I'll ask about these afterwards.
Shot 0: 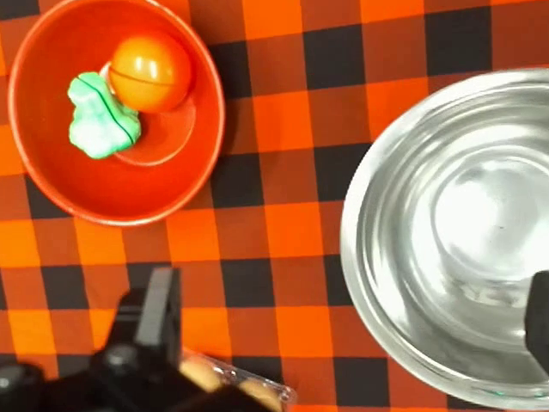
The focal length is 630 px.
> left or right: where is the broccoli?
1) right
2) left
2)
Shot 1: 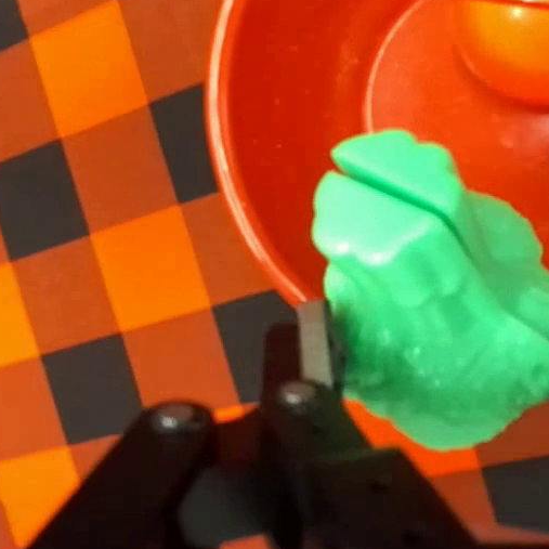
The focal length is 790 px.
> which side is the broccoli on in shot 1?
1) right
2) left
1)
